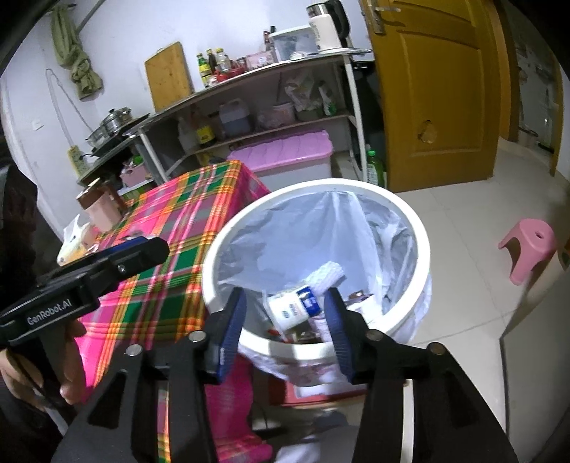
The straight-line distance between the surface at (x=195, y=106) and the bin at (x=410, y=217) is 51.4 inches.
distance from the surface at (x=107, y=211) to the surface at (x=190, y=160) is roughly 40.1 inches
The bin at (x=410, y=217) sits 8.2 inches from the camera.
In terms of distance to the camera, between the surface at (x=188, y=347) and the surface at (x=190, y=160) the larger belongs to the surface at (x=190, y=160).
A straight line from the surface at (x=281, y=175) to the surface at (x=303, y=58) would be 20.2 inches long.
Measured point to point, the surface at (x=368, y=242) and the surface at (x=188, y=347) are 11.1 inches apart.
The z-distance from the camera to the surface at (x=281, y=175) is 36.1 inches.
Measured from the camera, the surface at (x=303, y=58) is 23.8 inches away.
